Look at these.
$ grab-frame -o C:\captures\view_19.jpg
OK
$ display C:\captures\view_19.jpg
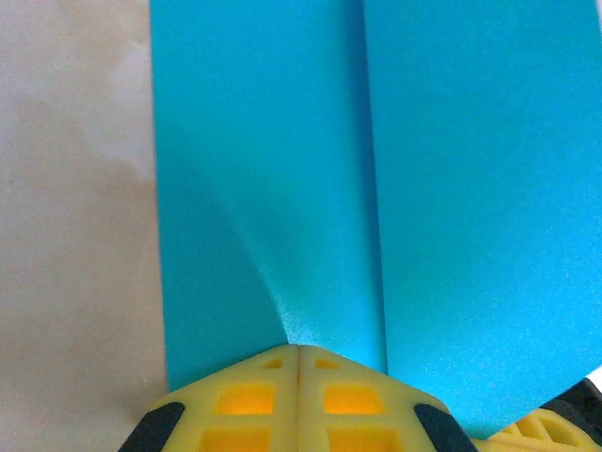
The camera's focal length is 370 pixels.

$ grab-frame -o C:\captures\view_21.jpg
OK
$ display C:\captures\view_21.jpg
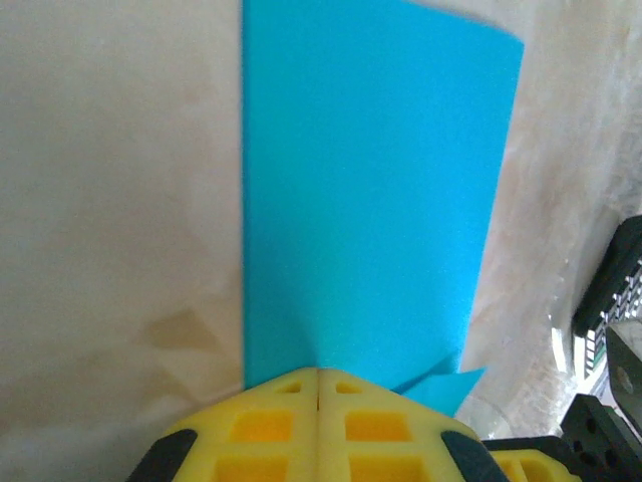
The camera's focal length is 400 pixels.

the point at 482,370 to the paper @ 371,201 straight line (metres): 0.13
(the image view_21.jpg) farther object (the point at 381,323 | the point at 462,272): point at 462,272
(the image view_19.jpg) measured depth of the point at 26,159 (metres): 0.05
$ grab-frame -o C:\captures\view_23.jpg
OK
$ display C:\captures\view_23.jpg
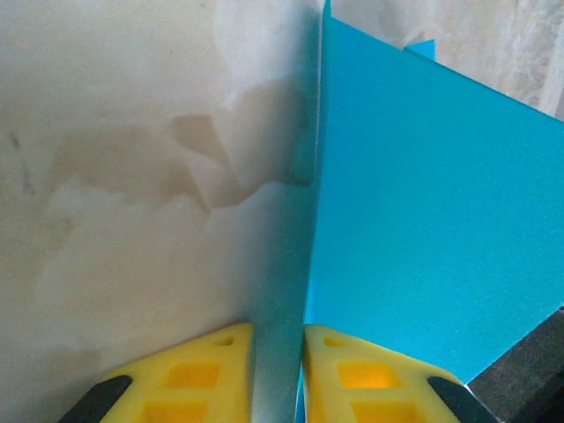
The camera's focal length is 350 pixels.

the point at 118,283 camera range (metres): 0.06
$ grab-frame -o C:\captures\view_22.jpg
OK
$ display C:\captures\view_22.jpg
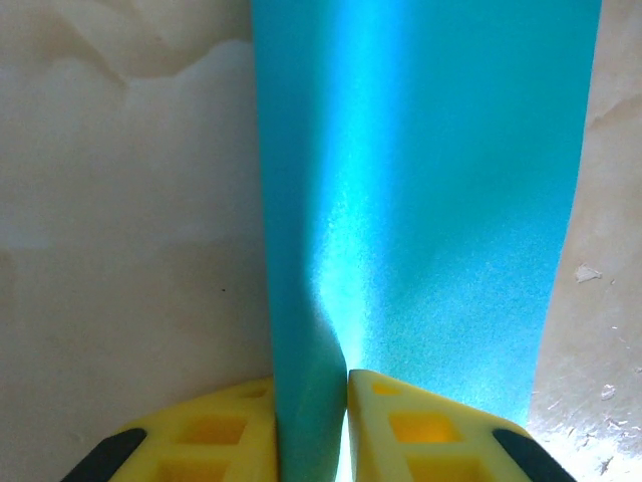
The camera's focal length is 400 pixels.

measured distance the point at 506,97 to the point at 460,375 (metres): 0.07
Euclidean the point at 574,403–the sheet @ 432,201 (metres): 0.10
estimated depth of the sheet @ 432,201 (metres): 0.09
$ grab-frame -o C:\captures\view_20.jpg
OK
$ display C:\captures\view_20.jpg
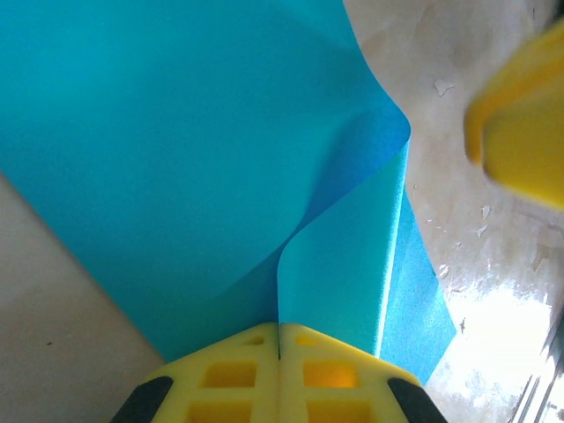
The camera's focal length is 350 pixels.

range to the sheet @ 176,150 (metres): 0.08
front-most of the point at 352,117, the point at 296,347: point at 296,347
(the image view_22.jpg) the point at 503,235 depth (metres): 0.10
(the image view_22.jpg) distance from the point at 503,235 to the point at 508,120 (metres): 0.03
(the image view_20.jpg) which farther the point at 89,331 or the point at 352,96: point at 352,96
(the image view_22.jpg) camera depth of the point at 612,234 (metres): 0.12
